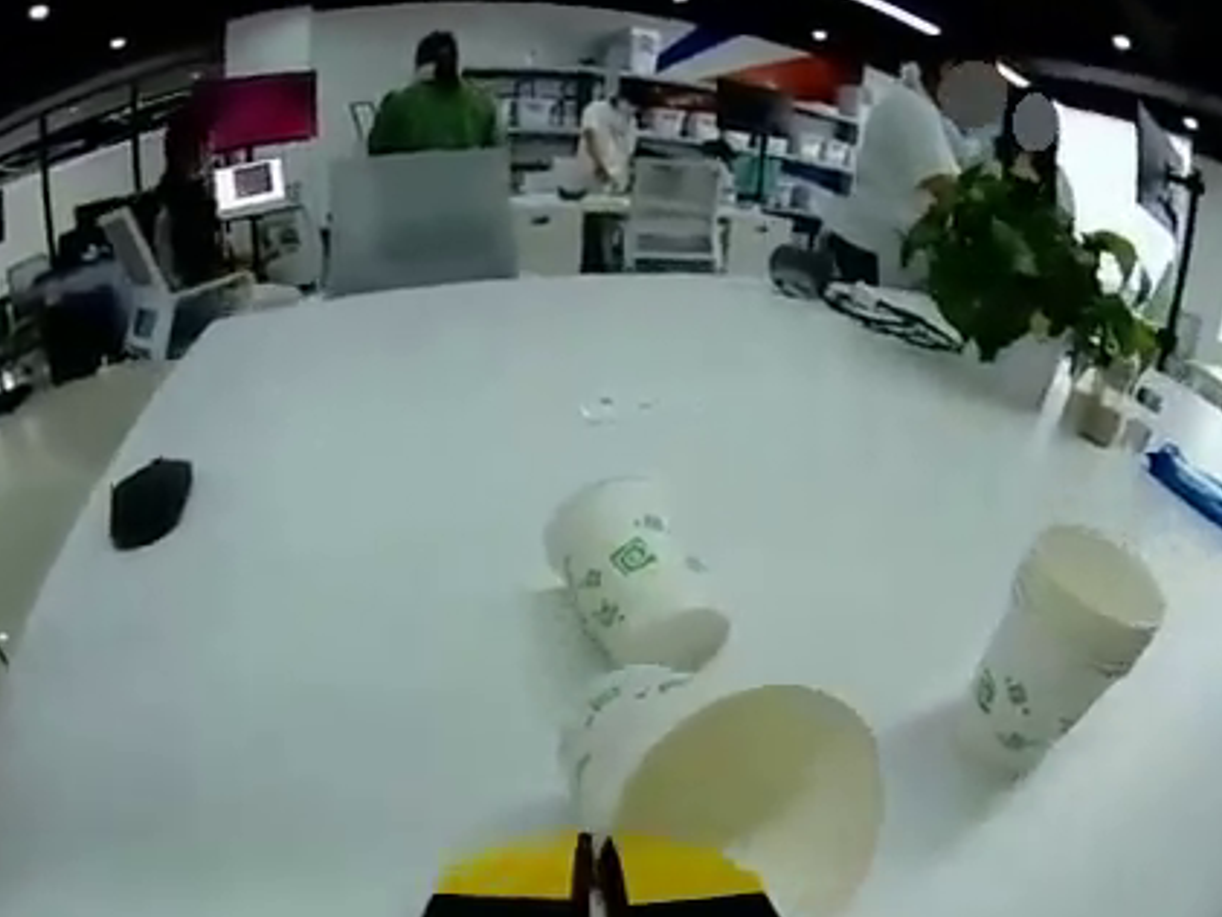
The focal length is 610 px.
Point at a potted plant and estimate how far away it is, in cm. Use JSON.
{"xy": [1014, 277], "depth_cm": 57.7}
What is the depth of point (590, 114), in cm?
312.4
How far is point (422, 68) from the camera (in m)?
1.616
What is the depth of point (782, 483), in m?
0.457
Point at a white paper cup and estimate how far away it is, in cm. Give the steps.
Pixel: (631, 576)
Edge pixels: (578, 613), (687, 553)
Span in pixels = sqrt((687 - 578)^2 + (613 - 553)^2) = 124 px
Physical span ≈ 5.8 cm
Distance = focal length * physical span / span in pixels = 610 * 5.8 / 124 = 28.5 cm
